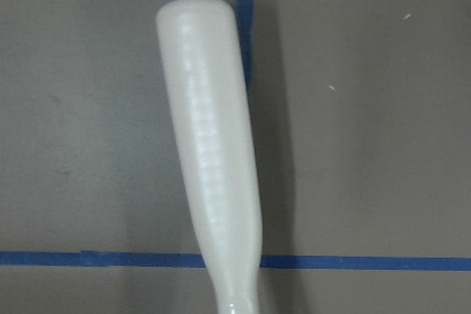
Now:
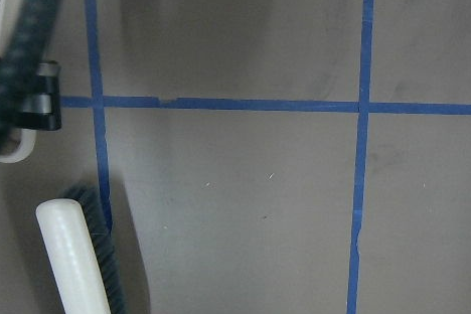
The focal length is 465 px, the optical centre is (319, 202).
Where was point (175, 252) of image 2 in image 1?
[342, 128]
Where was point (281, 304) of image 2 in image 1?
out of view
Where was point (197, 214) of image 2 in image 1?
[383, 68]
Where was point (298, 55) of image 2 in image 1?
out of view
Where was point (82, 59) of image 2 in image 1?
out of view
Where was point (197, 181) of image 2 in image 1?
[391, 11]
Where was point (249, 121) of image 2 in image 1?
out of view
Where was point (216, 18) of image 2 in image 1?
out of view
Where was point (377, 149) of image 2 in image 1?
out of view
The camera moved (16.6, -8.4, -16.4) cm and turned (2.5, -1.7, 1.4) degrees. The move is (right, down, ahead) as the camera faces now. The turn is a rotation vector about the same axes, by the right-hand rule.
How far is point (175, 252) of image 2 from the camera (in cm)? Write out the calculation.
In image 1: (342, 128)
Lens distortion: small
With the camera's turn undone = (342, 128) rotated by (-2.5, 1.7, -1.4) degrees = (354, 148)
Parallax in x = 354 - 175 = 179 px
Pixels from centre = 354 - 319 = 35 px
Depth = (focal length * move right - pixels from centre * move ahead) / parallax = (465 * 16.6 - 35 * (-16.4)) / 179 = (7719 - (-574)) / 179 = 8293 / 179 = 46.3 cm
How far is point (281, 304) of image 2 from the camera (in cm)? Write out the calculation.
In image 1: out of view, so can't triangulate
Estimated depth: about 48.6 cm
